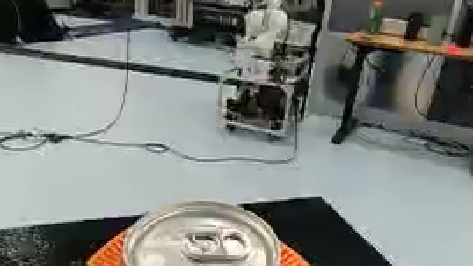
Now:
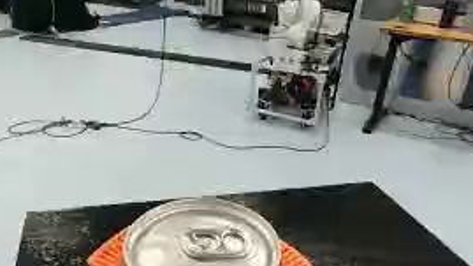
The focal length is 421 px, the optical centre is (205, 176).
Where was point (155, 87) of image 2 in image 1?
[120, 98]
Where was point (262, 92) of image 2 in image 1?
[231, 103]
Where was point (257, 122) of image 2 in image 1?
[225, 133]
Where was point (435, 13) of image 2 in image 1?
[400, 24]
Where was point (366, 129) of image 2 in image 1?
[335, 140]
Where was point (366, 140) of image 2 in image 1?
[335, 151]
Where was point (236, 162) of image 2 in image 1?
[202, 175]
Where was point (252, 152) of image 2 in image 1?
[219, 164]
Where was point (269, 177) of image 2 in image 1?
[234, 190]
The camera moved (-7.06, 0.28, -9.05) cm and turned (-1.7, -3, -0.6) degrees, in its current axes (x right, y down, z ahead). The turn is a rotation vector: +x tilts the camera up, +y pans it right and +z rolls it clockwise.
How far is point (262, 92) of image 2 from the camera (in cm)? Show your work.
Match in image 1: (231, 103)
Lens distortion: small
With the camera's turn undone = (231, 103) rotated by (1.7, 3, 0.6) degrees = (254, 90)
Shift in x = 254 - 262 = -8 px, too small to triangulate
Depth ~ 309.7 cm
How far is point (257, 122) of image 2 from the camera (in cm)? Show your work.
Match in image 1: (225, 133)
Lens distortion: small
With the camera's turn undone = (225, 133) rotated by (1.7, 3, 0.6) degrees = (248, 120)
Shift in x = 248 - 257 = -9 px, too small to triangulate
Depth ~ 300.7 cm
